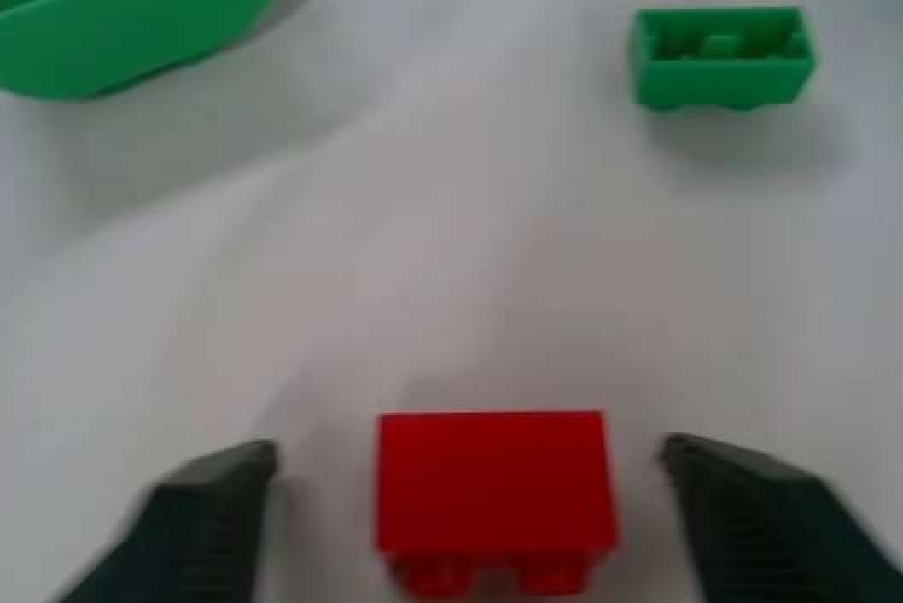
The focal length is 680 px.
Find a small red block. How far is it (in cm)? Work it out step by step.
Pixel: (494, 477)
Opposite edges: (375, 506), (612, 502)
Span in the image = √((612 − 375)² + (506 − 502)²) = 237 px
True span ≈ 3.1 cm
Distance from the camera = focal length × true span ÷ span in the image = 680 × 3.1 ÷ 237 = 8.9 cm
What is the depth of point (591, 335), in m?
0.118
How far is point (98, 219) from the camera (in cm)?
12.9
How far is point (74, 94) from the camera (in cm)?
13.1
